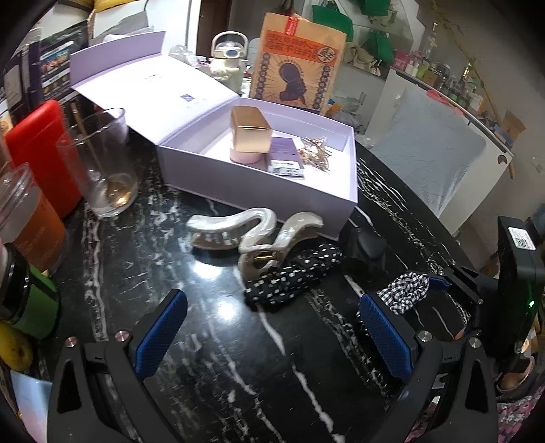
Estimate the camera's range to the point at (166, 346). Answer in m. 0.078
Estimate how far from the lens the point at (442, 248) is. Answer in m. 0.253
Which sits closer to the camera, the point at (343, 190) or the point at (310, 364), in this frame? point at (310, 364)
whether the point at (241, 219) is farther from the viewer than the point at (160, 341)
True or false? True
What distance is the point at (151, 117) from the camera at? Answer in m. 0.201
From the point at (442, 248), how far is the point at (241, 219)? Answer in m. 0.313
If you measured straight from the point at (310, 364) to the point at (166, 346) with a ruler, what would you get? Answer in m. 0.117
